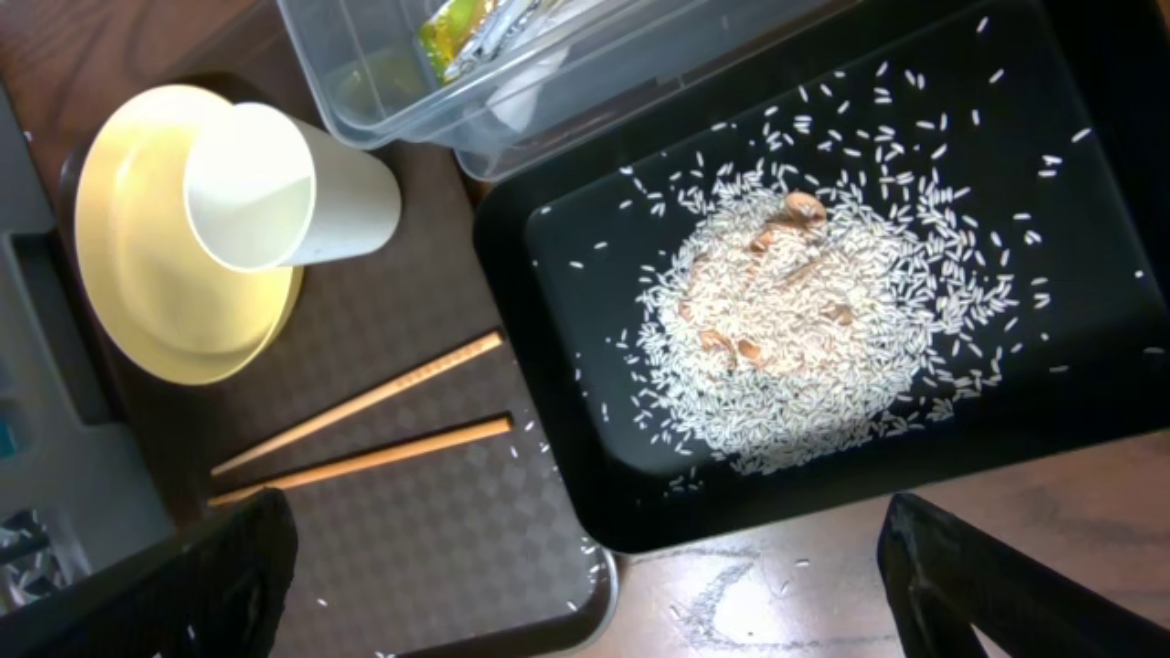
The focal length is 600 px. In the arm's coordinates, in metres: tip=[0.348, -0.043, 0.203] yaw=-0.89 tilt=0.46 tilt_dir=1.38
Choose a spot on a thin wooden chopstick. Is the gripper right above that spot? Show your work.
Thin wooden chopstick: pixel (485, 344)
Going straight down, the gripper lands at: (709, 364)
Gap right in the picture ≈ -0.122 m
Gap up in the picture ≈ 0.005 m
Picture right, in the arm's axes = (cos(yaw), sin(yaw)) = (cos(-0.89), sin(-0.89)) = (0.629, -0.777)
Picture up, in the arm's axes = (-sin(yaw), cos(yaw)) = (0.777, 0.629)
Move = gap right · picture right + gap up · picture up = -0.122 · (0.629, -0.777) + 0.005 · (0.777, 0.629) = (-0.073, 0.098) m
Goal = tip + move = (0.348, -0.043) + (-0.073, 0.098) = (0.275, 0.055) m
Distance to move = √((-0.073)² + 0.098²) = 0.122 m
Lined up (within 0.02 m)? 0.122 ≥ 0.02, so no
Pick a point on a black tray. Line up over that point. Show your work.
Black tray: pixel (1083, 53)
Going straight down, the gripper lands at: (709, 364)
Gap right in the picture ≈ 0.142 m
Gap up in the picture ≈ 0.133 m
Picture right, in the arm's axes = (cos(yaw), sin(yaw)) = (cos(-0.89), sin(-0.89)) = (0.629, -0.777)
Picture up, in the arm's axes = (-sin(yaw), cos(yaw)) = (0.777, 0.629)
Move = gap right · picture right + gap up · picture up = 0.142 · (0.629, -0.777) + 0.133 · (0.777, 0.629) = (0.193, -0.027) m
Goal = tip + move = (0.348, -0.043) + (0.193, -0.027) = (0.541, -0.070) m
Distance to move = √(0.193² + (-0.027)²) = 0.195 m
Already lined up (within 0.02 m)? 0.195 ≥ 0.02, so no
